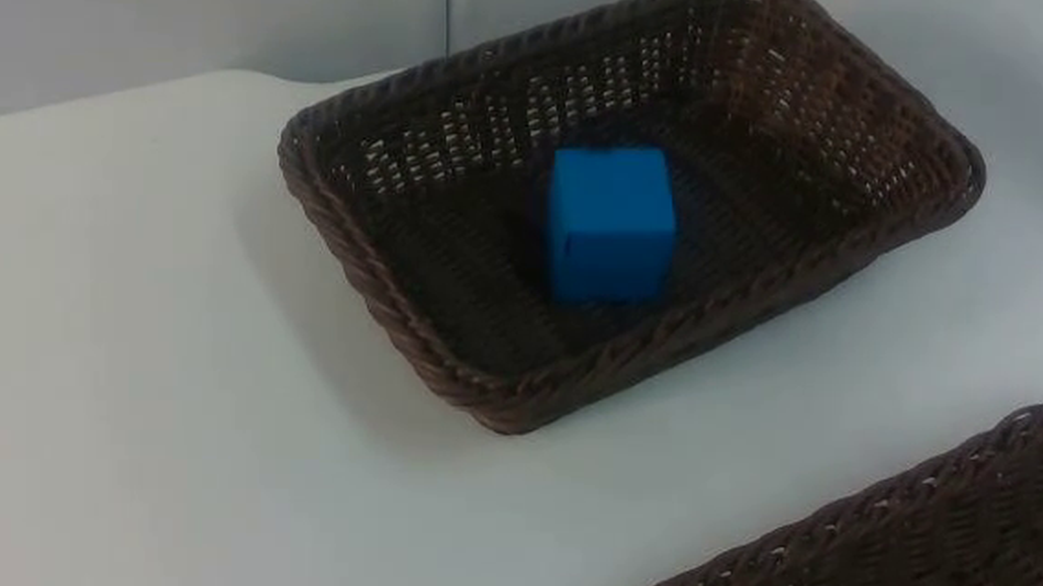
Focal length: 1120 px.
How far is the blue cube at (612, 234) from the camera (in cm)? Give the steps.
Actual size: about 6.8 cm
Opposite edges: (612, 149), (612, 300)
Apparent size = 300 - 149 = 151 px
Depth = focal length * actual size / apparent size = 1120 * 6.8 / 151 = 50.4 cm
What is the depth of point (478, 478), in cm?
49.5
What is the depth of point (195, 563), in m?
0.46
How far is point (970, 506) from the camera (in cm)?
44.4
